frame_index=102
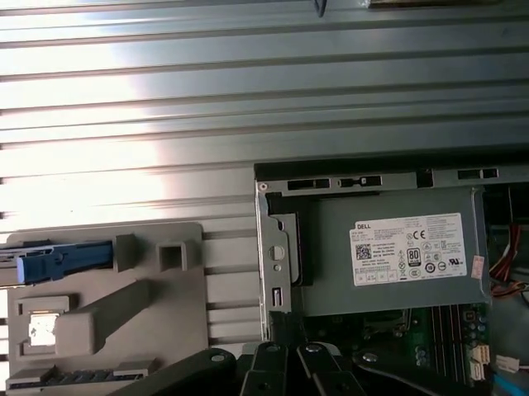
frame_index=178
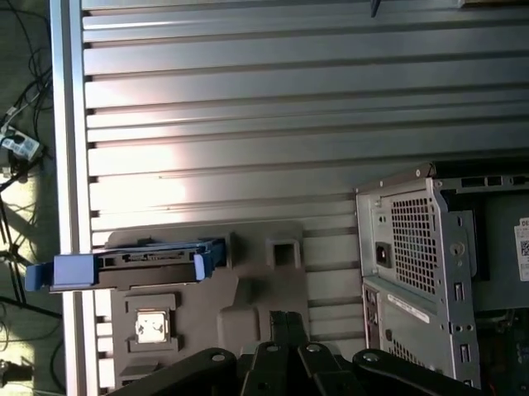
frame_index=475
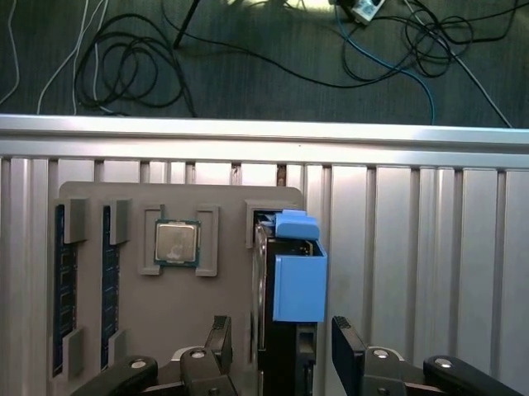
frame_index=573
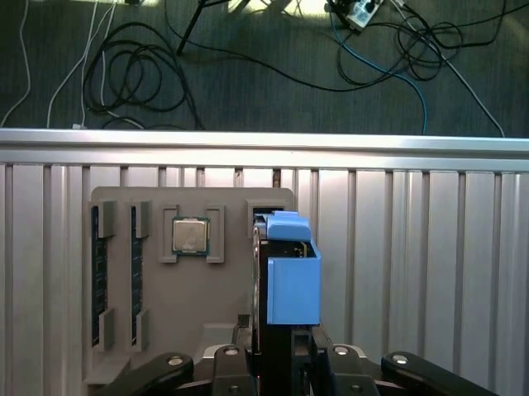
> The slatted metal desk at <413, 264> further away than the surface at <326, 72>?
No.
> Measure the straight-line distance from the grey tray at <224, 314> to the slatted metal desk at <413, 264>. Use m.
0.207 m.
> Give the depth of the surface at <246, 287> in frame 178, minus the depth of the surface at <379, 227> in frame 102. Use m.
0.118 m.
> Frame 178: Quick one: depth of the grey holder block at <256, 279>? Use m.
0.365 m.
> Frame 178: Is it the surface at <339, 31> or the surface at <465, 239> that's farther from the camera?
The surface at <339, 31>.
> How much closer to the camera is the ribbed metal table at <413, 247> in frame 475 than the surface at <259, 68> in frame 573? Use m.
0.881 m.
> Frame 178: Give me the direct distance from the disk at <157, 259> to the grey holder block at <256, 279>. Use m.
0.168 m.
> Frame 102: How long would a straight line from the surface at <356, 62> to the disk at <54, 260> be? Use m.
0.368 m.
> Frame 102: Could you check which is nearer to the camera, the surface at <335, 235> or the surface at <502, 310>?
The surface at <335, 235>.
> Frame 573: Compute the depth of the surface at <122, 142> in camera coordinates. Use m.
0.339 m.
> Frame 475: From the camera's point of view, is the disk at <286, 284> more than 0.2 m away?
No.
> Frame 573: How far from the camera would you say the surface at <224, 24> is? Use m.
1.168 m.
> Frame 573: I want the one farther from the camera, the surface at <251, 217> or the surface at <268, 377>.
The surface at <251, 217>.
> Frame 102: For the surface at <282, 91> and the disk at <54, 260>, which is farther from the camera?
The surface at <282, 91>.
